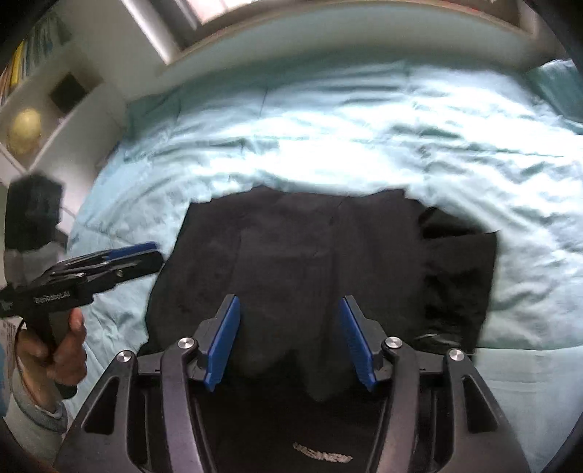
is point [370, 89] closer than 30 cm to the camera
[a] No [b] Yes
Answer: a
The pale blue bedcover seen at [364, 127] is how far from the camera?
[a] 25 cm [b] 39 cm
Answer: b
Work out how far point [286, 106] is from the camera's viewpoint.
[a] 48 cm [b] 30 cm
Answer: a
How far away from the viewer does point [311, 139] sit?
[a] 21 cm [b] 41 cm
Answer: b
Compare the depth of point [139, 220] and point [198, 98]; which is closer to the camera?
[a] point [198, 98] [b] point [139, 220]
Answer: b
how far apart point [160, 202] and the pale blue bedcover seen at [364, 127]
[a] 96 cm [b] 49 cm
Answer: b
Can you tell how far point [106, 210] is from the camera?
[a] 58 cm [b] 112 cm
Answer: a
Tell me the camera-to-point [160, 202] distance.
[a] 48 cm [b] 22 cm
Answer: a
